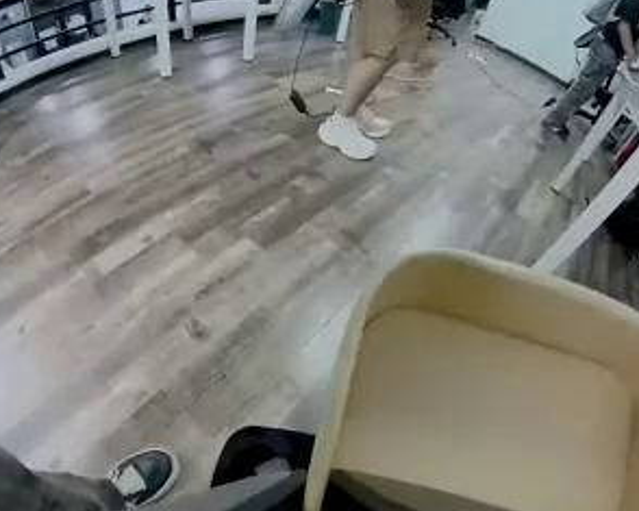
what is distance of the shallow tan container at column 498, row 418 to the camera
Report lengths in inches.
~5.5 inches.
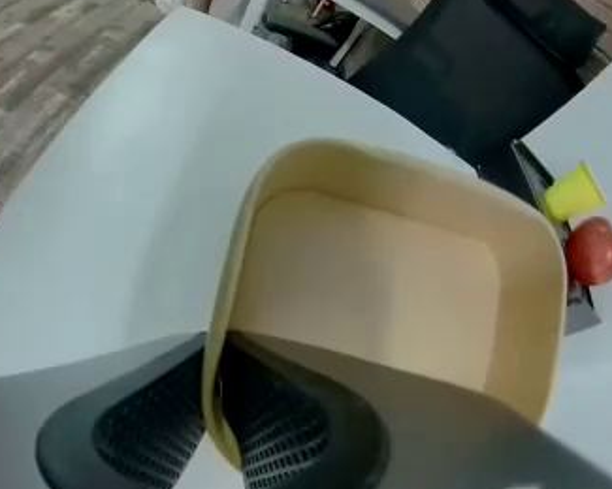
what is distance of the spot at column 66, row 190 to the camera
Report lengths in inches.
~4.6 inches.
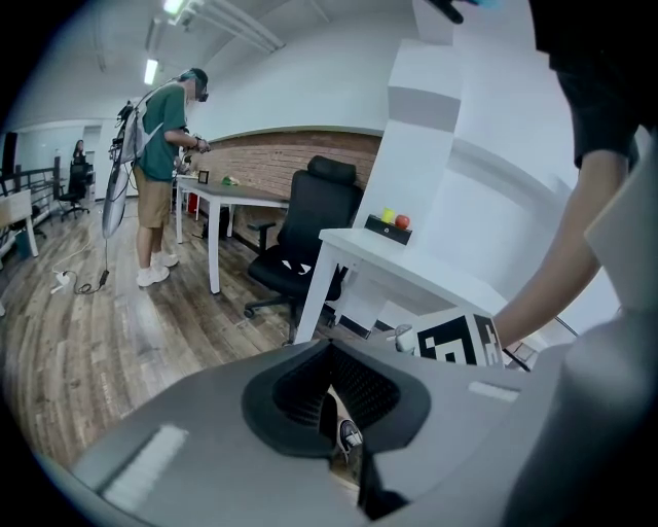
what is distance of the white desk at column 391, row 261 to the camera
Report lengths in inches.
~14.3 inches.
